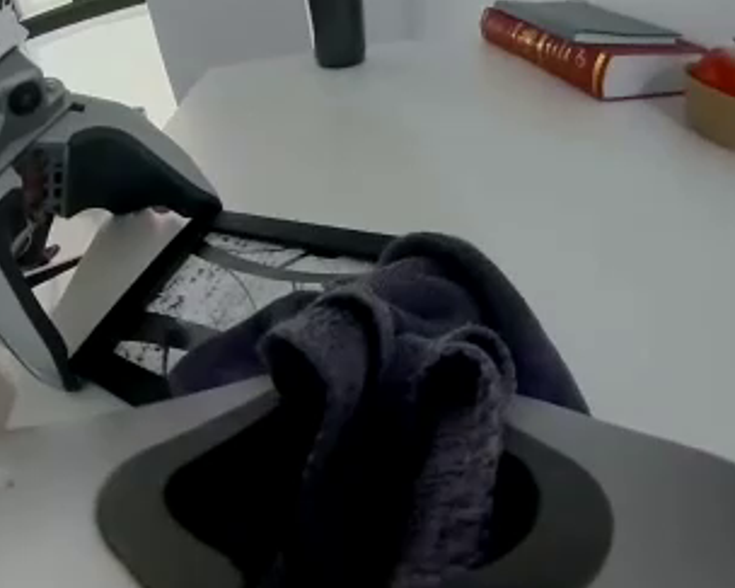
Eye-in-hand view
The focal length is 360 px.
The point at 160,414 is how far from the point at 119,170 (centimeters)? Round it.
Looks like 18 cm.
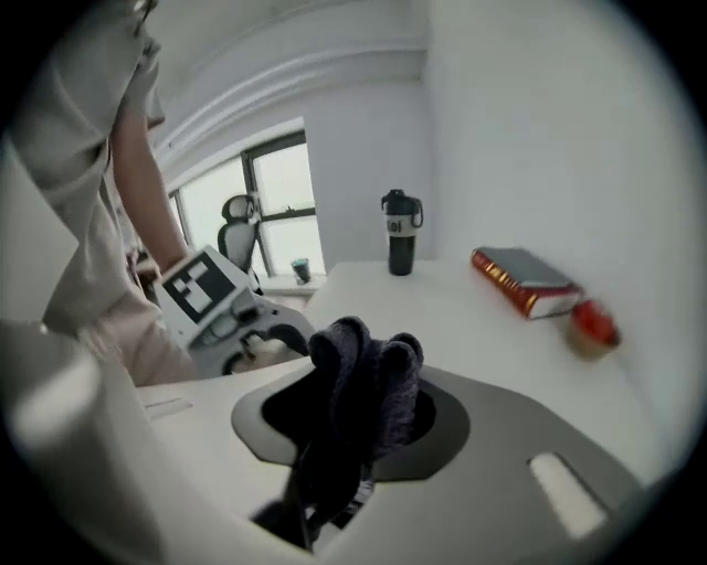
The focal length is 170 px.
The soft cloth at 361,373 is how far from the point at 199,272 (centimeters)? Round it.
Looks like 16 cm.
